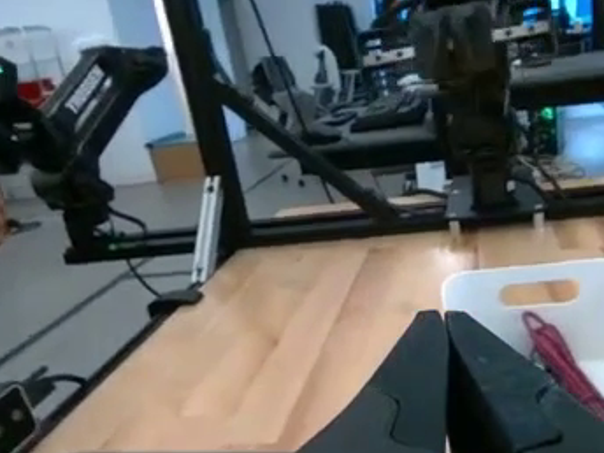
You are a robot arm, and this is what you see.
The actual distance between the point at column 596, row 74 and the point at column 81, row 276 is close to 3.21 m.
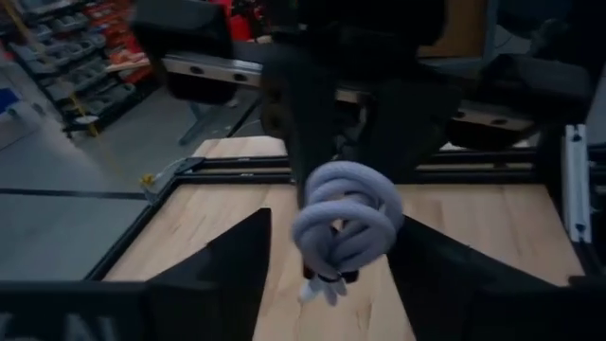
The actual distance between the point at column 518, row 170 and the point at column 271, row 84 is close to 0.53 m.
